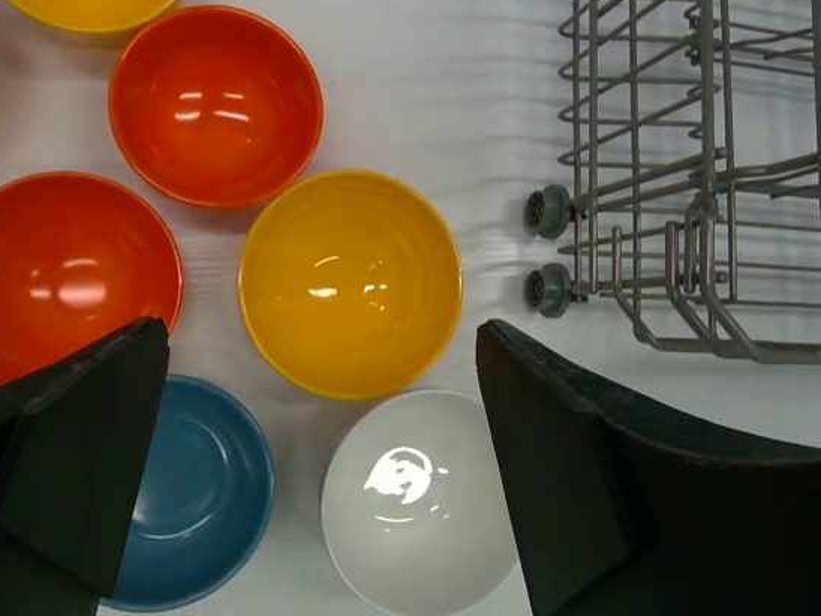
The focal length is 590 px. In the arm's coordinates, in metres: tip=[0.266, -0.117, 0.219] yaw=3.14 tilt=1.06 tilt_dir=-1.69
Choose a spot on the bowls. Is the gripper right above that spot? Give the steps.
Bowls: at (348, 281)
Going straight down, the gripper lands at: (269, 342)
Error right in the picture ≈ 0.047 m
Error up in the picture ≈ 0.035 m
Picture right, in the arm's axes = (cos(yaw), sin(yaw)) = (cos(3.14), sin(3.14)) = (-1.000, 0.002)
Picture up, in the arm's axes = (-sin(yaw), cos(yaw)) = (-0.002, -1.000)
Move = error right × picture right + error up × picture up = 0.047 × (-1.000, 0.002) + 0.035 × (-0.002, -1.000) = (-0.047, -0.035) m
Target = tip + move = (0.266, -0.117) + (-0.047, -0.035) = (0.219, -0.152) m
Distance to move = √((-0.047)² + (-0.035)²) = 0.059 m
Lined up (within 0.02 m)? 0.059 ≥ 0.02, so no
